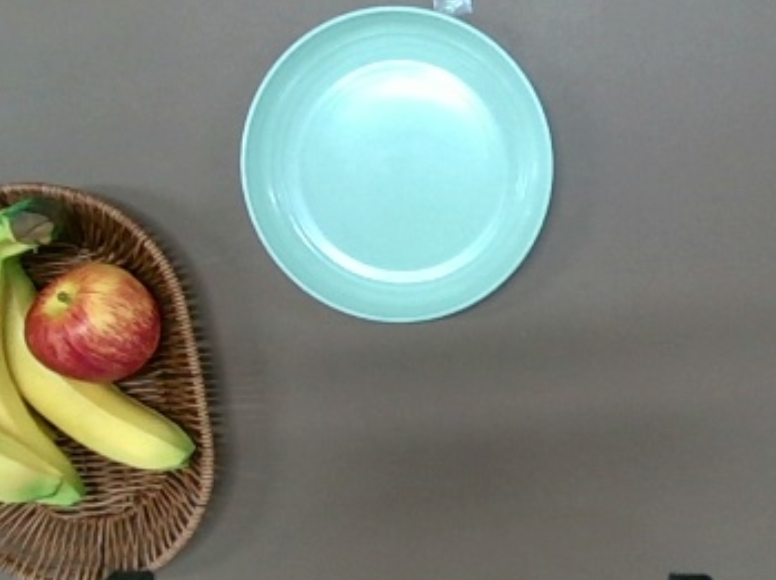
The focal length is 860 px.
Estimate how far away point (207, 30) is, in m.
0.554
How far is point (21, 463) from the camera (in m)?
0.515
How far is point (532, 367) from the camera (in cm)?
57.8
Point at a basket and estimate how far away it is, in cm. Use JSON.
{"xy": [138, 516], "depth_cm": 58.5}
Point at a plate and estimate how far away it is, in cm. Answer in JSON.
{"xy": [396, 150], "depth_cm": 55.6}
